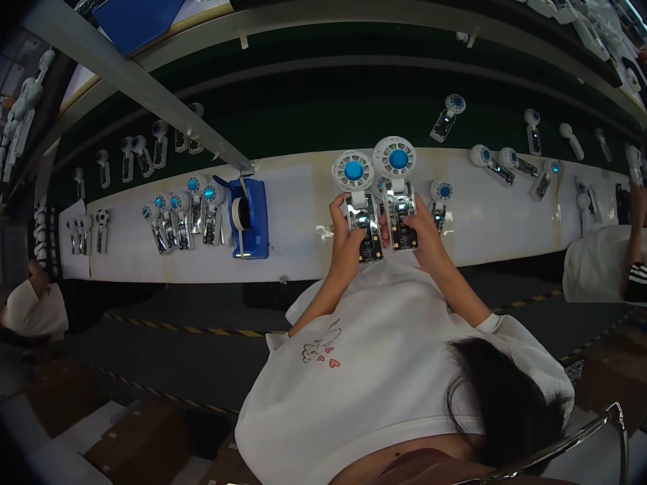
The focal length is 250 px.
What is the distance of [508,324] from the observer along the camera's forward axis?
307mm

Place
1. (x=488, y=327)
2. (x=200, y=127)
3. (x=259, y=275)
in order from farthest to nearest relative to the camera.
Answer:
(x=259, y=275) → (x=200, y=127) → (x=488, y=327)

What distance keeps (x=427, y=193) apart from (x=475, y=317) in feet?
1.162

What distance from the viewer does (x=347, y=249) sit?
348 mm

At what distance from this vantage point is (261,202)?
2.060ft

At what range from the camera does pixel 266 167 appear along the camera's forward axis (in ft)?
2.103

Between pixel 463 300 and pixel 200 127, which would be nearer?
pixel 463 300

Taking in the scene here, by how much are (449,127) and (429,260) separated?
46.6 centimetres

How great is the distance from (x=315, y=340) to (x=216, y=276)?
1.479 ft

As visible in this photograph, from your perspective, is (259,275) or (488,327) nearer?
(488,327)

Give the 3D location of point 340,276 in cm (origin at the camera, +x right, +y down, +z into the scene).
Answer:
(2.5, 4.9, 35.8)

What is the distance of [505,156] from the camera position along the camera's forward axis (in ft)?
1.754

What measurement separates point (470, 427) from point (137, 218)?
0.905 m

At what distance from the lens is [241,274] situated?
655mm

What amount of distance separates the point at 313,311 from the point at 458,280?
234 millimetres

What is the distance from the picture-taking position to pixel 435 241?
327mm

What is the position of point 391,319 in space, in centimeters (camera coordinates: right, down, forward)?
(8.7, 10.1, 30.4)

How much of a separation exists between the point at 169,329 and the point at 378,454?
1754 millimetres

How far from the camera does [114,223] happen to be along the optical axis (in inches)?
26.05

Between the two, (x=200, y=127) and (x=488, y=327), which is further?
(x=200, y=127)

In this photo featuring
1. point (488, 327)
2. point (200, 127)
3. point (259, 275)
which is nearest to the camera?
point (488, 327)

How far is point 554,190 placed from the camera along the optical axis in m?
0.548

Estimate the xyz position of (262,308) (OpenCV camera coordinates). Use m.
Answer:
(-0.357, 0.384, 1.385)
